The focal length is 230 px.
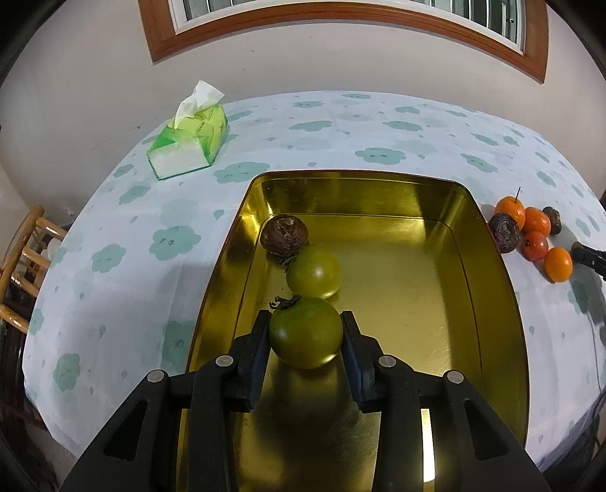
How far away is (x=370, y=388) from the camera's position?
6.6 centimetres

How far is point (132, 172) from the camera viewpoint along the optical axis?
1.077 ft

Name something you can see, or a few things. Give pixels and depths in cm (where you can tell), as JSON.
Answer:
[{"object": "wooden chair", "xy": [22, 260]}, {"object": "green tissue pack", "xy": [189, 142], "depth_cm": 25.2}, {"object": "cloud-print tablecloth", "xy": [341, 139], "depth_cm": 29.5}]

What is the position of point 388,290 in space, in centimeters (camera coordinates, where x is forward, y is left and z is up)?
(15.9, -6.1, -2.5)

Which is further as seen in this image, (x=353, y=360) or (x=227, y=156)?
(x=227, y=156)

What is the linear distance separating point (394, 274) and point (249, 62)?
0.772m

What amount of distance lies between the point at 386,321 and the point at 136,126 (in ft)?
3.592

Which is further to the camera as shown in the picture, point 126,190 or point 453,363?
point 126,190

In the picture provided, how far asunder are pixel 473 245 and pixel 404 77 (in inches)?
28.49

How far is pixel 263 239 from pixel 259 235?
1.7 centimetres

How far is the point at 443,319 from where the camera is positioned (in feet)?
0.463

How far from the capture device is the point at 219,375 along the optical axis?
6.7cm

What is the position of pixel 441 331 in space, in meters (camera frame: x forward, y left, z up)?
(0.137, -0.095, -0.052)

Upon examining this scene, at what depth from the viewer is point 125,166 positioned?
35.8 centimetres

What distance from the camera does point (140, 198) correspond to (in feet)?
0.879

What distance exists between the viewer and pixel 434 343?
0.133m

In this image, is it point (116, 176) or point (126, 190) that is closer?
point (126, 190)

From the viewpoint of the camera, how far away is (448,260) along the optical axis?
0.551 feet
